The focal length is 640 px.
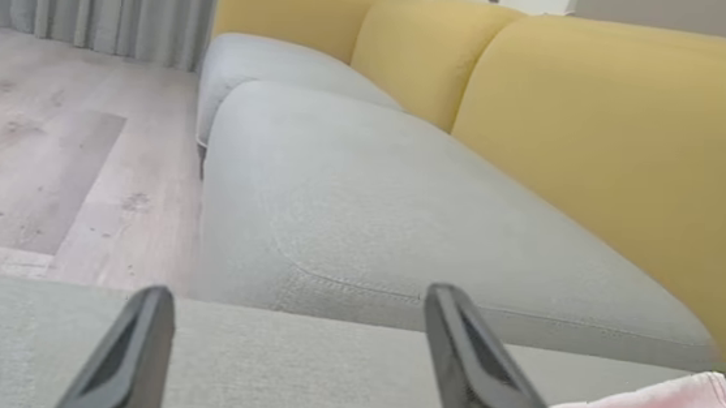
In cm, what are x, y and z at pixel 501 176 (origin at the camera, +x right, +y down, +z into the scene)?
(25.3, -4.8, 122.7)

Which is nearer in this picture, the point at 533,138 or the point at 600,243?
the point at 600,243

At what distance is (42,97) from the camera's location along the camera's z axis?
2142 millimetres

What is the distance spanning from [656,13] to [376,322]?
1.30 meters

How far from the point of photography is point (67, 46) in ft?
10.37

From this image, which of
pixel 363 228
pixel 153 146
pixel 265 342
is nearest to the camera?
pixel 265 342

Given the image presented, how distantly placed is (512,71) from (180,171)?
93.1cm

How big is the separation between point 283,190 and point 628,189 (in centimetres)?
57.4

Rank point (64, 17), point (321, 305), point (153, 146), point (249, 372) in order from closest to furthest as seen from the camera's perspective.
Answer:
point (249, 372)
point (321, 305)
point (153, 146)
point (64, 17)

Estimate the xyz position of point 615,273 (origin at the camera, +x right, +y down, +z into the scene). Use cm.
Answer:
(31.3, 8.8, 82.4)

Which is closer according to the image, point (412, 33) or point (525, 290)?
point (525, 290)

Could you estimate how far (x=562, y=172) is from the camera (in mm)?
1219

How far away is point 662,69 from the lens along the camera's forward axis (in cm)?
107.3

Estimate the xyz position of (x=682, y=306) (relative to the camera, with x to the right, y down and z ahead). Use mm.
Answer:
(390, 128, 813)

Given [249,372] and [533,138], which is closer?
[249,372]

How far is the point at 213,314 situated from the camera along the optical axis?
0.39 meters

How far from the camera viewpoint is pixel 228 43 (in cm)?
227.9

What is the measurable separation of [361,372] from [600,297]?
0.45 metres

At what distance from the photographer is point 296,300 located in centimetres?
60.7

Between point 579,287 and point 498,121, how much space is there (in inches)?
32.75

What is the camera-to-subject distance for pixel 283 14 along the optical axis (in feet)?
8.85

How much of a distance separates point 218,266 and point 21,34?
3026mm

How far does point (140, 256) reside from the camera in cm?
124.3
